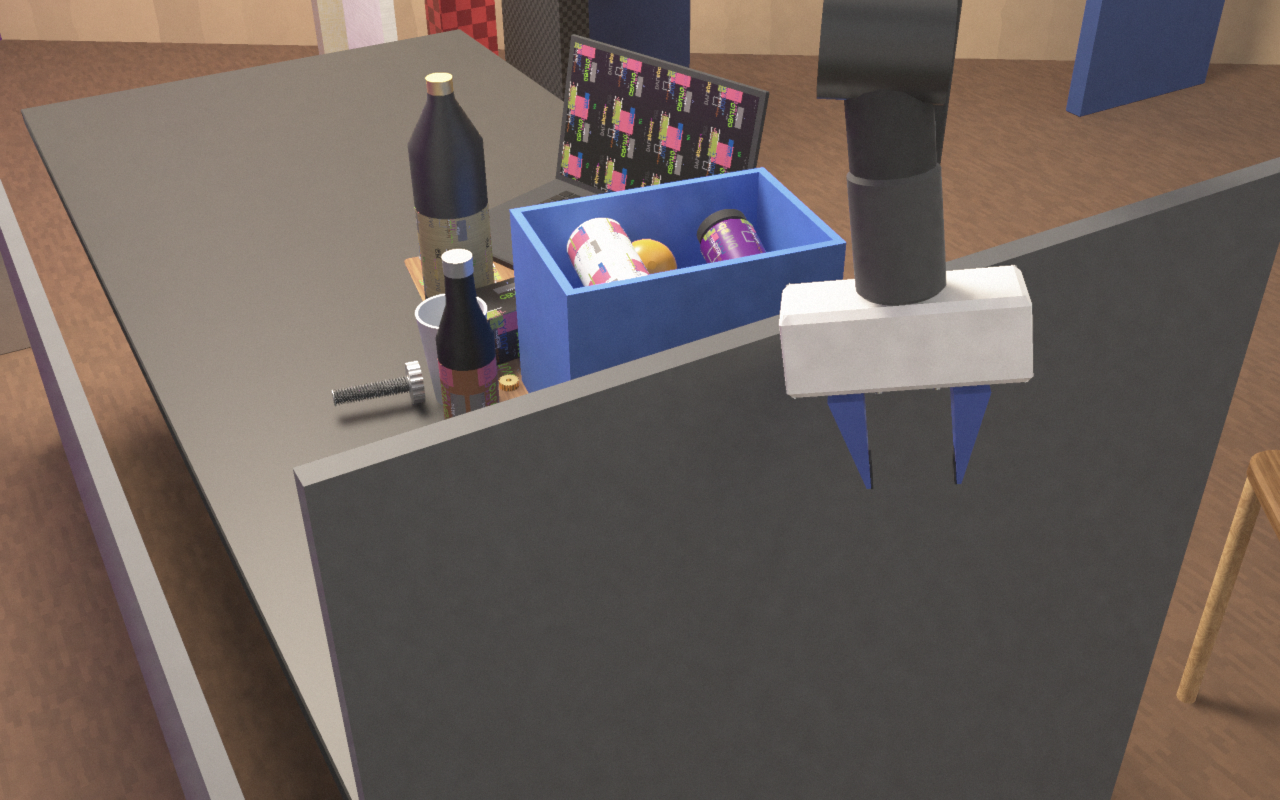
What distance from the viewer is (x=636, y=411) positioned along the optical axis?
81.5 centimetres

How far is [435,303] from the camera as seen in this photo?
1451 millimetres

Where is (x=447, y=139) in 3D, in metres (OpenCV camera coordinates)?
(-0.219, -0.297, 1.469)

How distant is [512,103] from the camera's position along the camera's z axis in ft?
7.33

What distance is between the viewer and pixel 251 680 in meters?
2.04

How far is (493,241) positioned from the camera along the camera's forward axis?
1780 mm

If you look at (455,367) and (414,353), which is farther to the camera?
(414,353)

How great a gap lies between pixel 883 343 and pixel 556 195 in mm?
1205

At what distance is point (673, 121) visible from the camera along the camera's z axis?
5.830 ft

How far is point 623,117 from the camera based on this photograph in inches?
72.18

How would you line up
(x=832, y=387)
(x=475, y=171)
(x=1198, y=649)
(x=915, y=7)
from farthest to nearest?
1. (x=1198, y=649)
2. (x=475, y=171)
3. (x=832, y=387)
4. (x=915, y=7)

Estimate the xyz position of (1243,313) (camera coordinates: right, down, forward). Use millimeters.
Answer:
(527, -76, 1127)

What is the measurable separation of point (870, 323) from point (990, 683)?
0.60m

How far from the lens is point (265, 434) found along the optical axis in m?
1.43

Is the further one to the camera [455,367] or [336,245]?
[336,245]

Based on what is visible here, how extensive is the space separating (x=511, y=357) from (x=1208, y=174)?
9.007 feet

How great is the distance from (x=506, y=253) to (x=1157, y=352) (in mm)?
919

